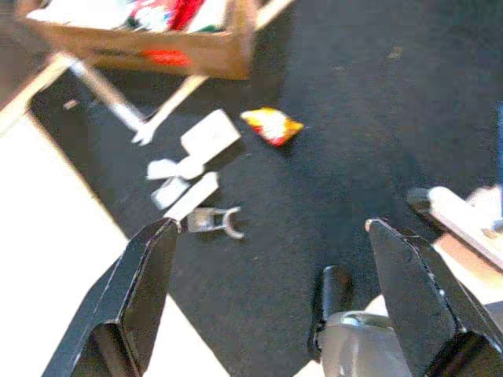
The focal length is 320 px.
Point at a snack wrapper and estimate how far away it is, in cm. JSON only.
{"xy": [270, 126], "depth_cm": 68.1}
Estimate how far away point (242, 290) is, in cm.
69.1
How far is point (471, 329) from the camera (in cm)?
6.4
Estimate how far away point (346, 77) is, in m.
0.714
